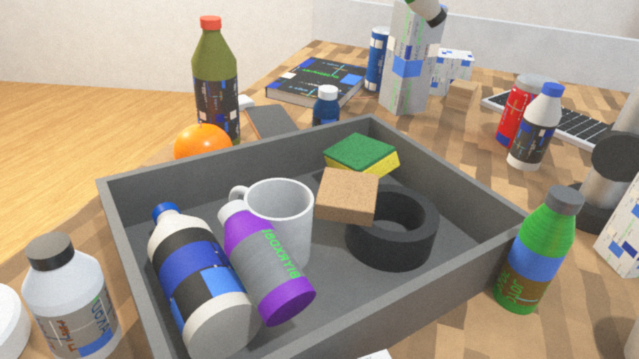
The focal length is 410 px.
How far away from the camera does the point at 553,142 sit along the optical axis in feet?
2.53

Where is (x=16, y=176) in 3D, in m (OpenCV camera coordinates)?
(-1.490, -0.016, 2.007)

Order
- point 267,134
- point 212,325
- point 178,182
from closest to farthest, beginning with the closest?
1. point 212,325
2. point 178,182
3. point 267,134

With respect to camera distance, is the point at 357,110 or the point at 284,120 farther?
the point at 357,110

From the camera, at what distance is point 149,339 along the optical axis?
0.991 ft

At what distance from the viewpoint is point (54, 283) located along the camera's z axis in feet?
1.01

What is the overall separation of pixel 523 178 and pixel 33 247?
65.1cm

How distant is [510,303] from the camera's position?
0.43 meters

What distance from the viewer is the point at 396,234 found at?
17.76 inches

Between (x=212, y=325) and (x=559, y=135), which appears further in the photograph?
(x=559, y=135)

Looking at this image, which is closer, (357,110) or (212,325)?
(212,325)

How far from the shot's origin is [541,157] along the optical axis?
0.67 metres

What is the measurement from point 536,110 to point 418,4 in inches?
9.56

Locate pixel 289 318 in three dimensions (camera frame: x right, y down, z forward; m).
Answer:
(-0.027, 0.123, 0.363)

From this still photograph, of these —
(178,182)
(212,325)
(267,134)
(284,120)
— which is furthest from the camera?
(284,120)

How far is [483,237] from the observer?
20.08 inches

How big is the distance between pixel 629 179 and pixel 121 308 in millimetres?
599

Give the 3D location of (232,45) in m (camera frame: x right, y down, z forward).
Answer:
(-0.591, -0.909, 2.764)

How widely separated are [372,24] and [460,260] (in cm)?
91.3

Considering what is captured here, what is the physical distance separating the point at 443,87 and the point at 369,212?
56.9 cm

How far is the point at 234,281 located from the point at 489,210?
31.2 cm

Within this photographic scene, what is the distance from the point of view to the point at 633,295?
0.47 m

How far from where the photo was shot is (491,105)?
34.29 inches
